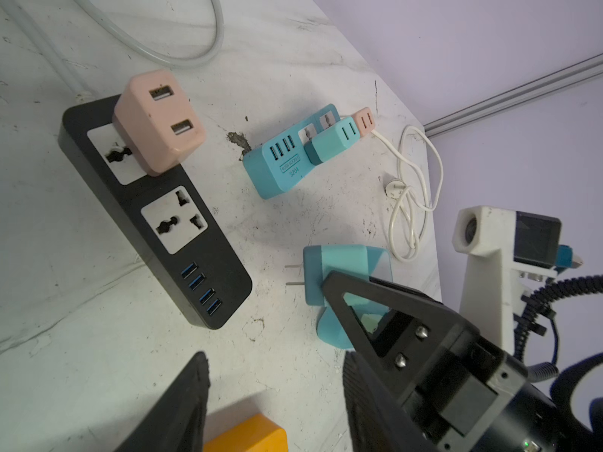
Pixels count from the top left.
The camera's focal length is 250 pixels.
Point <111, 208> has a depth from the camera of 6 inches.
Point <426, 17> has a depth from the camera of 18 inches.
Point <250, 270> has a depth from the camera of 10 inches.
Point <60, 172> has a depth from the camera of 6 inches.
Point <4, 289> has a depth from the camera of 5 inches.
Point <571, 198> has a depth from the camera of 23 inches.
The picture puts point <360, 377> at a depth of 3 inches.
